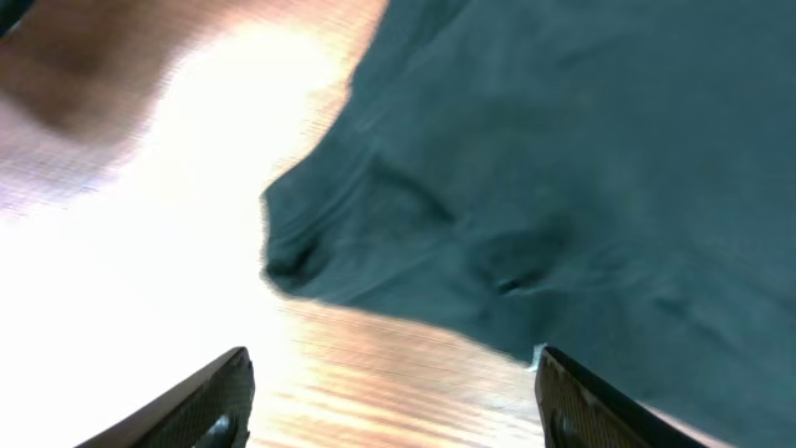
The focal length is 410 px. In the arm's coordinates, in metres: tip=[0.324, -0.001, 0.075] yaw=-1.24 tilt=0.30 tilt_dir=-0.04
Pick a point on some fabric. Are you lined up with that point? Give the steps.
Fabric: pixel (537, 198)
Going straight down, the gripper lands at: (375, 265)
Error right in the picture: about 0.074 m
Error up in the picture: about 0.030 m
Picture right, in the arm's axes = (cos(yaw), sin(yaw)) = (cos(-1.24), sin(-1.24)) = (0.325, -0.946)
Picture up, in the arm's axes = (-sin(yaw), cos(yaw)) = (0.946, 0.325)
Move = error right * picture right + error up * picture up = 0.074 * (0.325, -0.946) + 0.030 * (0.946, 0.325) = (0.052, -0.060) m
Goal = tip + move = (0.324, -0.001) + (0.052, -0.060) = (0.376, -0.061) m
Length of the move = sqrt(0.052^2 + (-0.060)^2) = 0.079 m
Lined up (within 0.02 m)? 0.079 >= 0.02, so no
